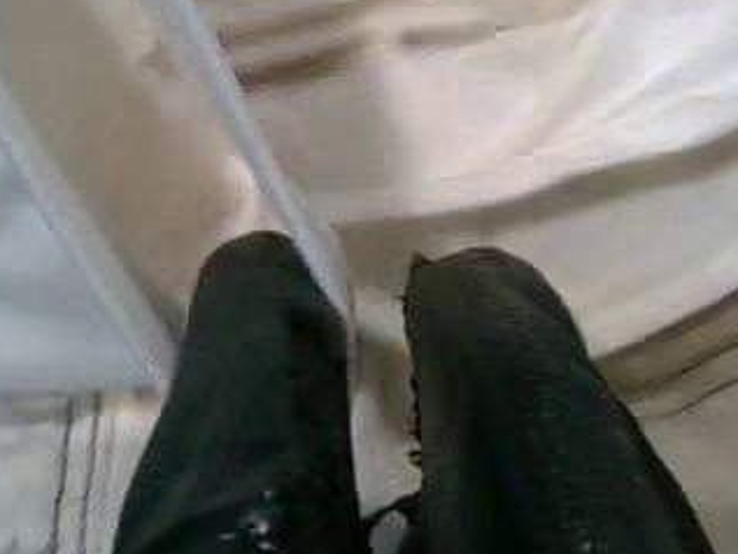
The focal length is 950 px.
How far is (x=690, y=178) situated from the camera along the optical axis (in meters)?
0.13

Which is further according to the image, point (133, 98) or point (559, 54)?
point (559, 54)

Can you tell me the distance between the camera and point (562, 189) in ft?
0.42

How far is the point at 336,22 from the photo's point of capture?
0.15 metres

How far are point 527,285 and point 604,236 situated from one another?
0.05 meters

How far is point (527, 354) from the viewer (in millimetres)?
72

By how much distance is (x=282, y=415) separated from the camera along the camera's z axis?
0.222 feet

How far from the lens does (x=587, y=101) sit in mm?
139

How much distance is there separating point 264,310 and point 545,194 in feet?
0.20

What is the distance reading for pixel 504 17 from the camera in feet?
0.51

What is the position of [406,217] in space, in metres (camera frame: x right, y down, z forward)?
(0.005, -0.008, 0.127)

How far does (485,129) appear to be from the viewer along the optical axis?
14.1 centimetres

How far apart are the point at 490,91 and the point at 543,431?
0.290 feet

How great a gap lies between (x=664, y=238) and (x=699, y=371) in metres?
0.02

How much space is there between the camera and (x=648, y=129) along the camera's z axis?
12.9 centimetres

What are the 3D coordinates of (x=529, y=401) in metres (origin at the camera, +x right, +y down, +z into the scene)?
(0.011, 0.009, 0.069)

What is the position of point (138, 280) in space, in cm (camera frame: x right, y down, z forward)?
(-2.7, 0.0, 11.0)

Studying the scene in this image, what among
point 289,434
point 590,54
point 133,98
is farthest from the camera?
point 590,54

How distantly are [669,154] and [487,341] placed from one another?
63 mm

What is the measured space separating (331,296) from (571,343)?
0.073 ft

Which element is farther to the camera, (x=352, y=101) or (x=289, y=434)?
(x=352, y=101)

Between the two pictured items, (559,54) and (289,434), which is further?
(559,54)

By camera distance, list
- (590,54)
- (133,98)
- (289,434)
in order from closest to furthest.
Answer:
1. (289,434)
2. (133,98)
3. (590,54)
